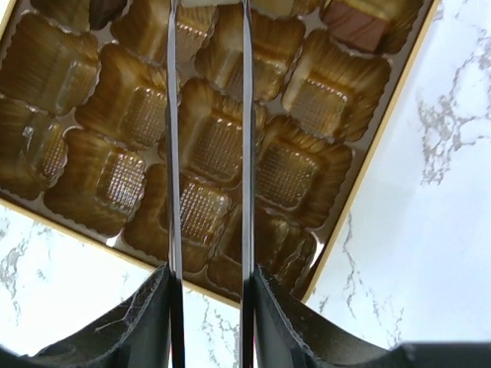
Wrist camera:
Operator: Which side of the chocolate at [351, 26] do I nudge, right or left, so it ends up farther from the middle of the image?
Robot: Left
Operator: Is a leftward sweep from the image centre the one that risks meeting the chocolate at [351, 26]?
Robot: No
